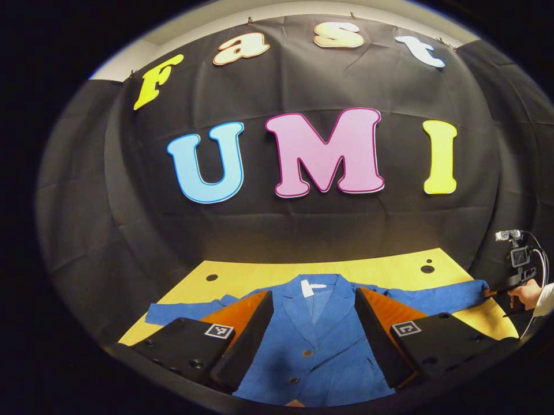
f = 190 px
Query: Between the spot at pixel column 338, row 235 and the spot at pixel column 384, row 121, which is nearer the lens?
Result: The spot at pixel column 384, row 121.
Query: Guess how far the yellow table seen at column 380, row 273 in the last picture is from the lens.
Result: 54.7 centimeters.
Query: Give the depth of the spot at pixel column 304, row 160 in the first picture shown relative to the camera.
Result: 53.9 centimeters.
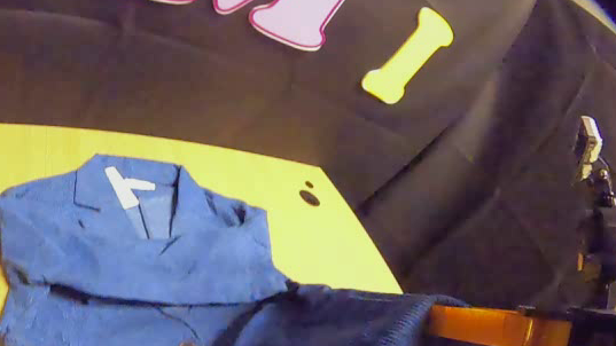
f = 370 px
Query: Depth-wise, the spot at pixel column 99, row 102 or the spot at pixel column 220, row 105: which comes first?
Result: The spot at pixel column 99, row 102.
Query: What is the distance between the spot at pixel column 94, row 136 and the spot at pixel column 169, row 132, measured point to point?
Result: 13.6 centimeters.
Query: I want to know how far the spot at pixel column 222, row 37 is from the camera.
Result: 53.2 centimeters.
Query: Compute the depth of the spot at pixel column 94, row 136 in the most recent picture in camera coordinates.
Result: 55.0 centimeters.
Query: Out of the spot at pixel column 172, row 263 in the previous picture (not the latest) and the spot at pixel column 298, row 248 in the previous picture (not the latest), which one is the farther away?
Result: The spot at pixel column 172, row 263 in the previous picture (not the latest).
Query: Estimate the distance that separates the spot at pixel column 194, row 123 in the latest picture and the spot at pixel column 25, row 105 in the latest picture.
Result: 29.9 centimeters.
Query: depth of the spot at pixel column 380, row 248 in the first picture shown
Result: 60.1 centimeters.
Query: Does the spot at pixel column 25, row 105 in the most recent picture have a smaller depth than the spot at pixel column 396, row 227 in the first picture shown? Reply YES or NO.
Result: YES.
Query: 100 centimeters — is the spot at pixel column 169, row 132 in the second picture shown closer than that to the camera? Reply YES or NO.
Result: YES.
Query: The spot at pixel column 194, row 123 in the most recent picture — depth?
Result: 65.1 centimeters.
